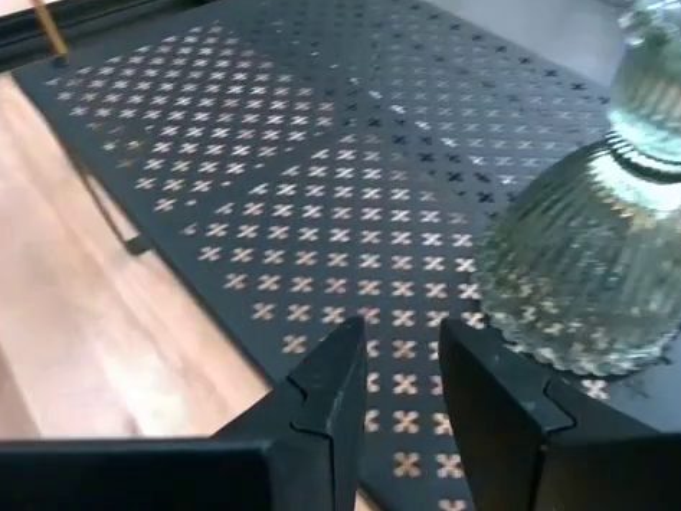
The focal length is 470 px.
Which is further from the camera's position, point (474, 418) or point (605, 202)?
point (605, 202)

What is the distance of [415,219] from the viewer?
0.18m

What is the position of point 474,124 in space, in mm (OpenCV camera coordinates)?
(62, -60, 212)

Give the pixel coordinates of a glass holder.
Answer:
(616, 242)

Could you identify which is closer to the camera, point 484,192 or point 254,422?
point 254,422

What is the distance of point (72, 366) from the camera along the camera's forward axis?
0.29 meters

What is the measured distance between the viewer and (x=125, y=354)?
297 millimetres

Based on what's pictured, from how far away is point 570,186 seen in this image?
12.1 centimetres

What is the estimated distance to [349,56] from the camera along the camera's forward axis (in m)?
0.25

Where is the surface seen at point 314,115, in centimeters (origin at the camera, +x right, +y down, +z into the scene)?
(-1.2, -6.5, 21.8)

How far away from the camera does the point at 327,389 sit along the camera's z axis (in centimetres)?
7.0

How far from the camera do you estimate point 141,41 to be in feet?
0.86

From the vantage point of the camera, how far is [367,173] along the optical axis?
0.19 m

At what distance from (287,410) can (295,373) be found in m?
0.01

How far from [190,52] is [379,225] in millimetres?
157

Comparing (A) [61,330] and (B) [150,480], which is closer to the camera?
(B) [150,480]

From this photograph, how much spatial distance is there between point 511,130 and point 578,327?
11.2cm

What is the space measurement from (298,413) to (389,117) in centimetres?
17.8
